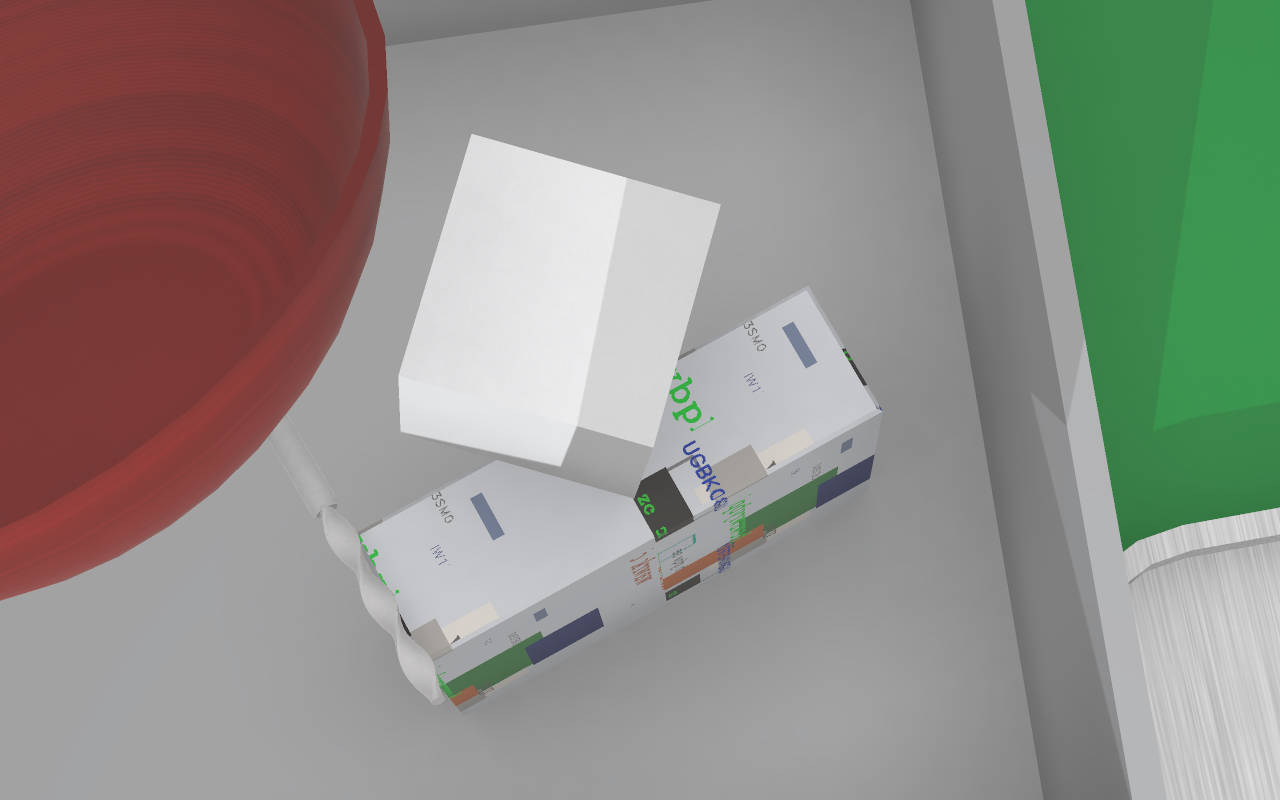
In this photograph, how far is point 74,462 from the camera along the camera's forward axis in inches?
17.87

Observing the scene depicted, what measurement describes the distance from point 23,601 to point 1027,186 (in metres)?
0.229

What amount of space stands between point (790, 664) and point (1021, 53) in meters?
0.149

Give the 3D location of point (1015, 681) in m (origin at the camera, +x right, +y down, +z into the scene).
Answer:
(0.074, 0.055, 0.550)

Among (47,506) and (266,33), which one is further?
(266,33)

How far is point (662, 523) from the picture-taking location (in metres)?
0.487

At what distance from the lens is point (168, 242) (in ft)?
1.584

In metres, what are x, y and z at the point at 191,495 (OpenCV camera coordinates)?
(-0.066, 0.014, 0.411)

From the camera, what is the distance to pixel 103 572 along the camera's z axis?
56.3cm

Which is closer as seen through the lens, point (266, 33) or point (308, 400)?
point (266, 33)

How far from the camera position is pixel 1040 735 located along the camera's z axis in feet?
1.755

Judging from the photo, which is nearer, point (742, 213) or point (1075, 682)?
point (1075, 682)

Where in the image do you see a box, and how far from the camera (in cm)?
[614,559], 48.7 cm

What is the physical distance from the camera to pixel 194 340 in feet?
1.522

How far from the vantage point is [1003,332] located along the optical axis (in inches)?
19.92

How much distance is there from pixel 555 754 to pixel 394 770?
0.032 m

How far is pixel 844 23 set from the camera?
0.584m

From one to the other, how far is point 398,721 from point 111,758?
0.188ft
